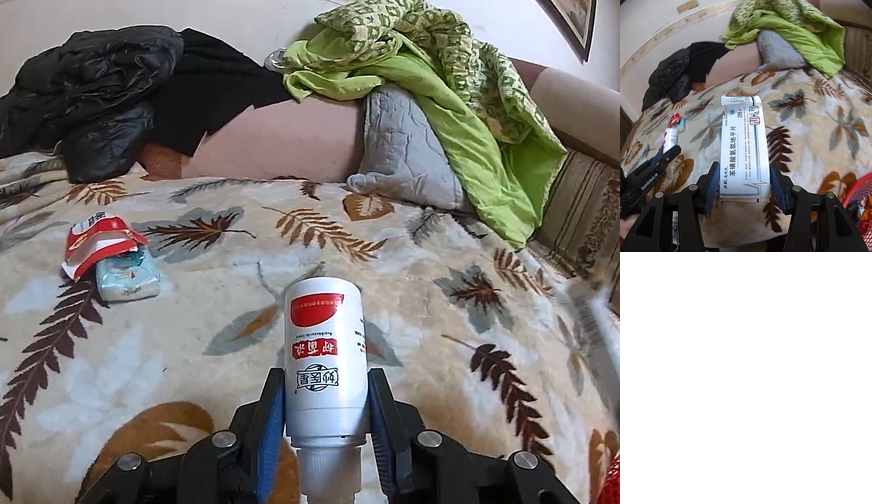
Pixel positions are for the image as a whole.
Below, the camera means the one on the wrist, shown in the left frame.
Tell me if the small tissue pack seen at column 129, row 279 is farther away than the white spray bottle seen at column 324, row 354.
Yes
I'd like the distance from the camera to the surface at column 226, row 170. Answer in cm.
60.9 cm
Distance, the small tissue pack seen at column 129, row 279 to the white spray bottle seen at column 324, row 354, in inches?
7.9 in
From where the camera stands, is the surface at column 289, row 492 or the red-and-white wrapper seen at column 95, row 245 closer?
The surface at column 289, row 492
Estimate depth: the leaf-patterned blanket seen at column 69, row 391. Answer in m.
0.147 m
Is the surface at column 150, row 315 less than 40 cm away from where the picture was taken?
Yes
